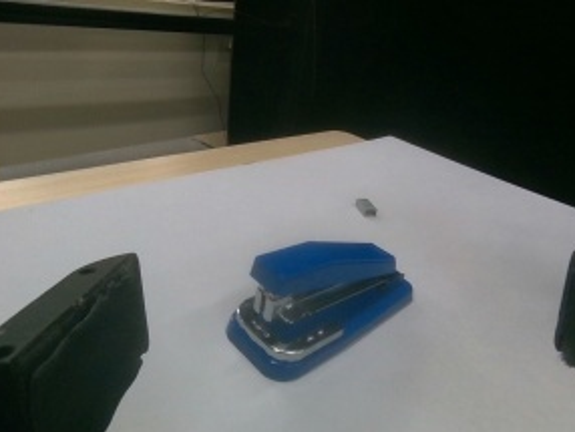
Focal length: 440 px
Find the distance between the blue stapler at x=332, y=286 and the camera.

I'd say 26.5 cm.

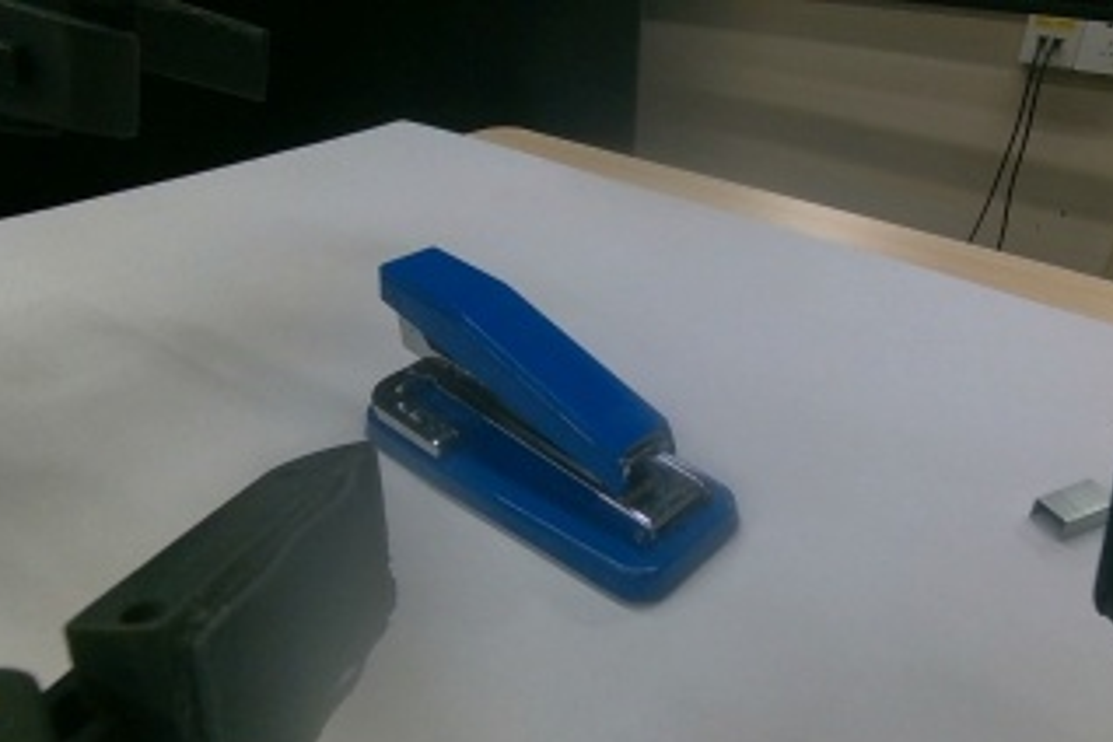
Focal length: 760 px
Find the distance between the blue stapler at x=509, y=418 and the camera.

I'd say 23.8 cm.

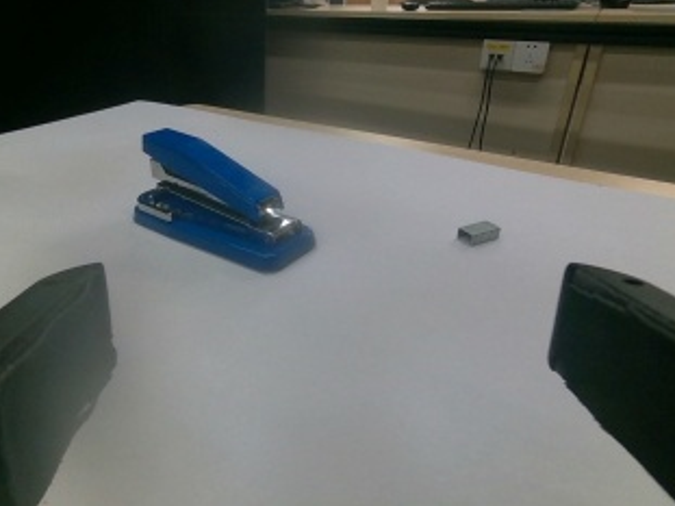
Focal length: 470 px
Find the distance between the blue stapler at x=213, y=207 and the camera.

I'd say 30.3 cm.

